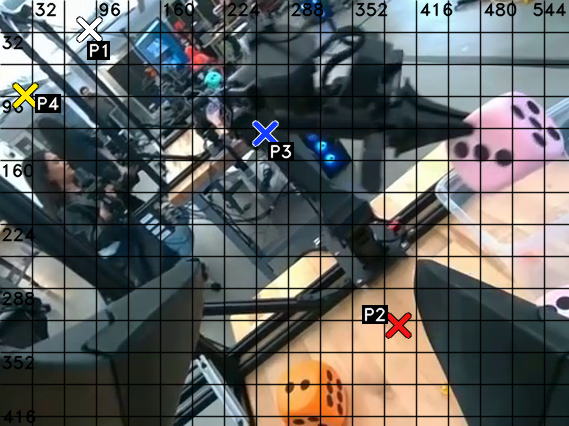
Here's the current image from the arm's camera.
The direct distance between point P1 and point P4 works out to 1157 mm.
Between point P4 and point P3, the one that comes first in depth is point P3.
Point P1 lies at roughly 4498 mm from the camera.
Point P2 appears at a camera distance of 631 mm.
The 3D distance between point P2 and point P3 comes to 377 mm.
